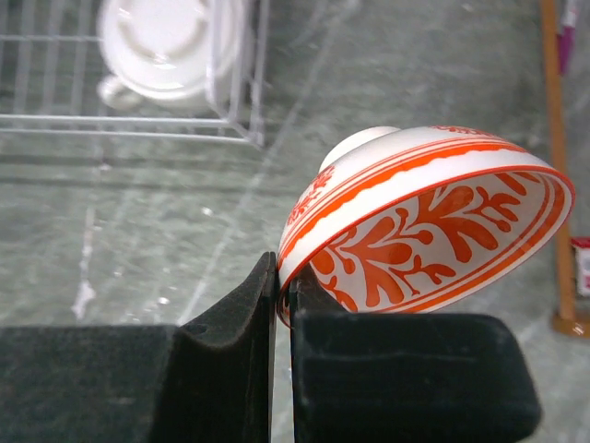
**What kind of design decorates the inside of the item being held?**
A leafy, floral pattern

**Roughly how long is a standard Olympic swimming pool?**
50 metres

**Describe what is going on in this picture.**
A dark gripper is holding a patterned bowl by its rim, tilted above a grey, marked surface. A white wire rack with a round white item inside it is at the upper left. A long brown stick-like object and a few small colourful items lie along the right side.

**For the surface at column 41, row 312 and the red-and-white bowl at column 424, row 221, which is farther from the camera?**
The surface at column 41, row 312

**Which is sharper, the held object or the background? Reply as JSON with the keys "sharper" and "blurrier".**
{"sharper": "held object", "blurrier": "background"}

